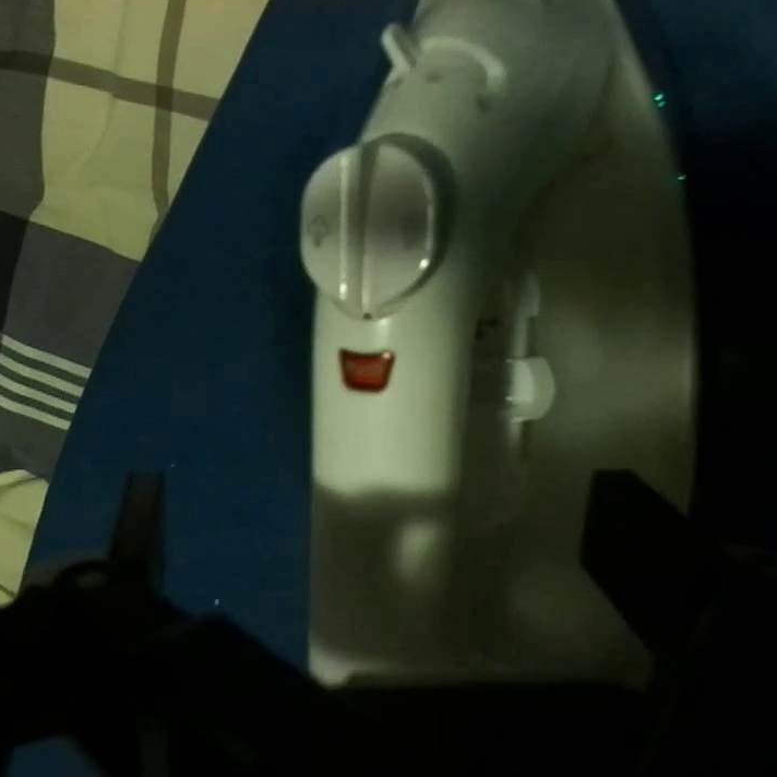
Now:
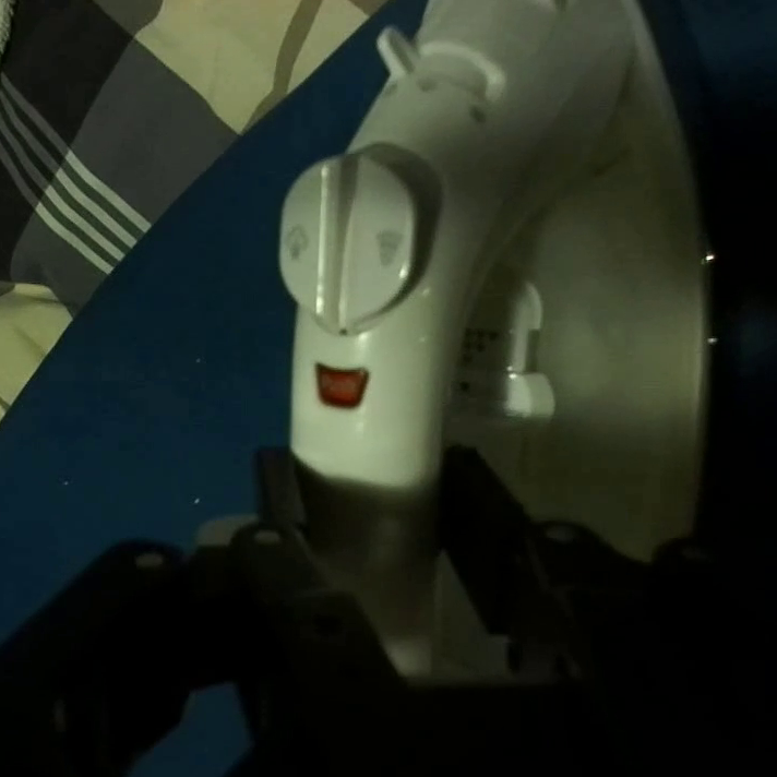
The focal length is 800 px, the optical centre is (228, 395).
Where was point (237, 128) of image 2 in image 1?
[138, 257]
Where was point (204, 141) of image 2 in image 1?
[114, 279]
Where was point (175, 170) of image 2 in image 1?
[99, 315]
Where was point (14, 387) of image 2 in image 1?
[16, 573]
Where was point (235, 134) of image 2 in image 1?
[137, 262]
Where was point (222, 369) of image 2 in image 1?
[196, 466]
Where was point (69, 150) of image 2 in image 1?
[3, 335]
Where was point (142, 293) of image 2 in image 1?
[103, 426]
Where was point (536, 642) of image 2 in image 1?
on the gripper
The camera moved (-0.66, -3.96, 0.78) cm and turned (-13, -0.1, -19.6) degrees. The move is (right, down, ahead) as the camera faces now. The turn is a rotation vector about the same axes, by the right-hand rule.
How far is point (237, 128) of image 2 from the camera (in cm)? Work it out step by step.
Match in image 1: (138, 257)
Lens distortion: small
Without the rotation = (138, 257) rotated by (13, 0.1, 19.6) degrees = (221, 38)
Parallax in y = 38 - 128 = -90 px
Pixels from centre = 38 - 395 = -357 px
Depth = (focal length * move down - pixels from centre * move ahead) / parallax = (800 * (-3.96) - (-357) * 0.78) / (-90) = (-3168 - (-278.46)) / (-90) = -2889.54 / (-90) = 32.1 cm
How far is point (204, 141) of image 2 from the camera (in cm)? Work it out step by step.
Match in image 1: (114, 279)
Lens distortion: small
Without the rotation = (114, 279) rotated by (13, 0.1, 19.6) degrees = (189, 53)
Parallax in y = 53 - 141 = -88 px
Pixels from centre = 53 - 395 = -342 px
Depth = (focal length * move down - pixels from centre * move ahead) / parallax = (800 * (-3.96) - (-342) * 0.78) / (-88) = (-3168 - (-266.76)) / (-88) = -2901.24 / (-88) = 33.0 cm
